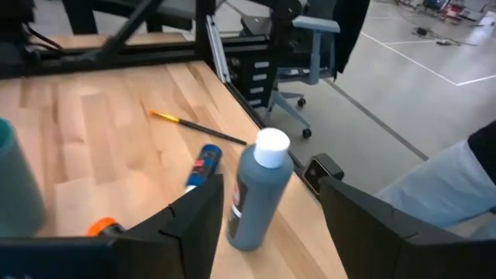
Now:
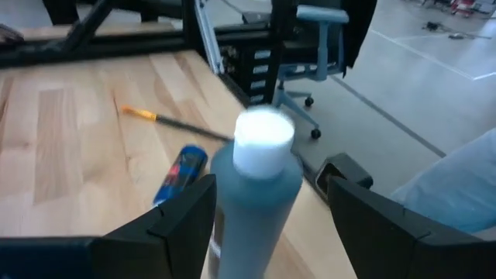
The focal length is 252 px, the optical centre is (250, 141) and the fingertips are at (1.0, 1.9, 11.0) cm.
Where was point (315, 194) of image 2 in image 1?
[302, 183]
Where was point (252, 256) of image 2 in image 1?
[258, 221]
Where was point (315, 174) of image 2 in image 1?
[303, 168]
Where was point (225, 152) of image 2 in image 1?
[249, 153]
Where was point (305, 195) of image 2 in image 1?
[295, 184]
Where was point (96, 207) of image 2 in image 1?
[141, 189]
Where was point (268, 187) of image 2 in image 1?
[273, 174]
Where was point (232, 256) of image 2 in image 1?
[249, 217]
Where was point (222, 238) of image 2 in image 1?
[243, 205]
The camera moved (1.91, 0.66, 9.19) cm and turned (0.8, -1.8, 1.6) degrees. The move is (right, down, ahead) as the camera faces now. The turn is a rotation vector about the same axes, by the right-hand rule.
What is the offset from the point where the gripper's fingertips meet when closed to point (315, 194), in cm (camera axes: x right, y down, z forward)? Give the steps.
In image 1: (302, 183)
Lens distortion: small
Without the rotation = (302, 183) rotated by (-0.8, 1.8, -1.6) degrees = (312, 185)
Parallax in y = 185 - 194 = -9 px, too small to triangulate
Depth ~ 29.2 cm
Right of the camera = (x - centre x) * depth / focal length = (315 - 250) * 29.2 / 252 = 7.5 cm
Down from the camera = (y - centre y) * depth / focal length = (194 - 141) * 29.2 / 252 = 6.1 cm
Offset = (right, down, depth) - fingertips = (7.5, 6.1, 29.2) - (1.0, 1.9, 11.0) = (6.5, 4.2, 18.2) cm
Between the fingers? no
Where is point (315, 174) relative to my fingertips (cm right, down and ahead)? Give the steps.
In image 1: (303, 168)
Lens distortion: small
Without the rotation = (303, 168) rotated by (-0.8, 1.8, -1.6) degrees = (312, 170)
Parallax in y = 170 - 174 = -4 px, too small to triangulate
Depth ~ 29.5 cm
Right of the camera = (x - centre x) * depth / focal length = (315 - 250) * 29.5 / 252 = 7.6 cm
Down from the camera = (y - centre y) * depth / focal length = (174 - 141) * 29.5 / 252 = 3.9 cm
Offset = (right, down, depth) - fingertips = (7.6, 3.9, 29.5) - (1.0, 1.9, 11.0) = (6.6, 2.0, 18.5) cm
Between the fingers? no
